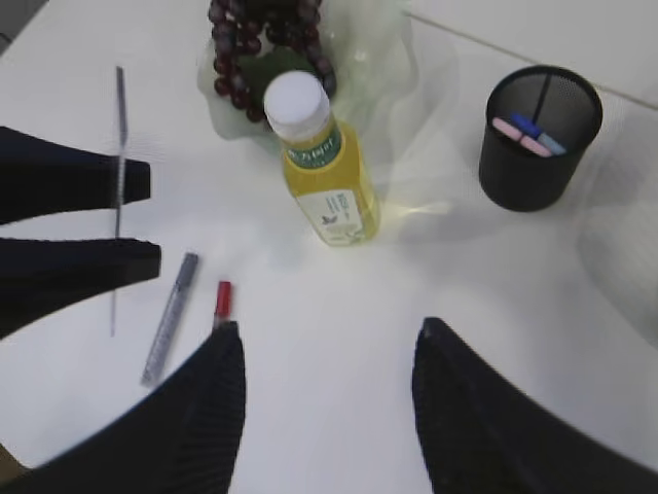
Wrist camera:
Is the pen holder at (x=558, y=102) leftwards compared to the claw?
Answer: No
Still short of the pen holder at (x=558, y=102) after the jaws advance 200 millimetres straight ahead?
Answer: Yes
